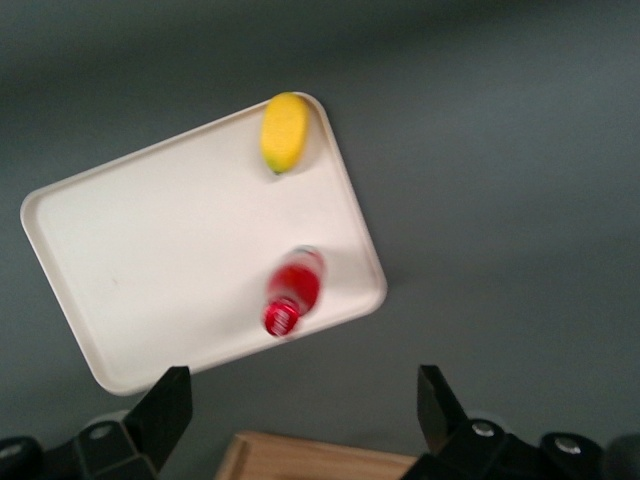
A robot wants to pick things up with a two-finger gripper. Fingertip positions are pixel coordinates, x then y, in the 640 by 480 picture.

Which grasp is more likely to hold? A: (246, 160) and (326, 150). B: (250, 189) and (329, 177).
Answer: A

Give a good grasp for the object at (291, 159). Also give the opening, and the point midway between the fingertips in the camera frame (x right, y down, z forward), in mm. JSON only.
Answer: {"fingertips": [[253, 132], [318, 137]], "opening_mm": 67, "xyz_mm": [-40, -109, 396]}

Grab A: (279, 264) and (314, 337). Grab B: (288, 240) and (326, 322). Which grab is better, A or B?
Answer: A

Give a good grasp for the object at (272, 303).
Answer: [[273, 269], [307, 337]]

